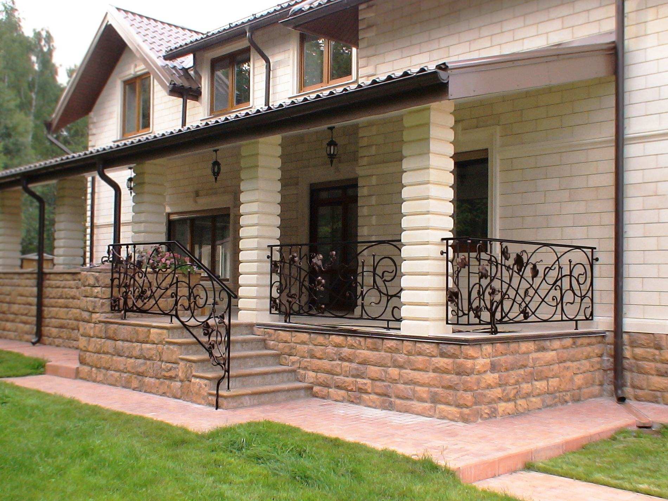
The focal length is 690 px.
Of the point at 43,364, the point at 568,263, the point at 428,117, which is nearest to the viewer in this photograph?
the point at 428,117

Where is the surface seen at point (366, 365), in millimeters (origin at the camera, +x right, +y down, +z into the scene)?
(368, 1292, 7711)

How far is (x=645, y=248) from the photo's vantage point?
312 inches

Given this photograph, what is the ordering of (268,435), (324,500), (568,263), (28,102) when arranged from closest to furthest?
(324,500) → (268,435) → (568,263) → (28,102)

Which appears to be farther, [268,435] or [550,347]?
[550,347]

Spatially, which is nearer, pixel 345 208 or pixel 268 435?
pixel 268 435

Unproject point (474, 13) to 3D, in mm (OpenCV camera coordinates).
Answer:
(1964, -3321, 9648)

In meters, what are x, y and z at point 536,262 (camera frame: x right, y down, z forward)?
(2.41, 0.14, 8.17)

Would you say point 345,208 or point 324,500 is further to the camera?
point 345,208

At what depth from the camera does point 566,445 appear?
20.1 feet

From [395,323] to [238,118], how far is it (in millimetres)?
3289

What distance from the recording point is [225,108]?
47.5ft

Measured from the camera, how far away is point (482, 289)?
9.22 meters

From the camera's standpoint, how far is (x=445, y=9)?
32.7 feet

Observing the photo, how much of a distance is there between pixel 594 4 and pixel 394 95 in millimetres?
3171

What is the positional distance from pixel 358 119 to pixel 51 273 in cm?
805

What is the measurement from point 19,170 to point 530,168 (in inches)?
404

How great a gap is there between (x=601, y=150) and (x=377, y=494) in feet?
18.0

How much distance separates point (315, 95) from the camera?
317 inches

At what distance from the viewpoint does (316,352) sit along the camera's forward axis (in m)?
8.27

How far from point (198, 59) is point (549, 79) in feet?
30.3

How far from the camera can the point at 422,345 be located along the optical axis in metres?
7.15

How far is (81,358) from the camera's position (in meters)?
9.86
